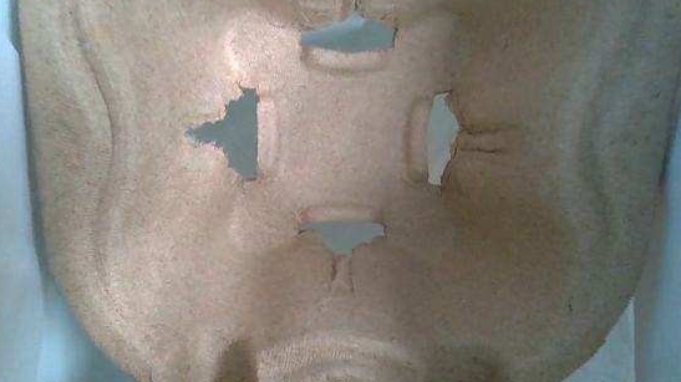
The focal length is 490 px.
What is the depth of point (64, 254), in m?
0.084
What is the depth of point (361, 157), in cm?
9.9
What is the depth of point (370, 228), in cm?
10.4
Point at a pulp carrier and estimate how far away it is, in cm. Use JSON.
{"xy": [333, 137], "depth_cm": 9.7}
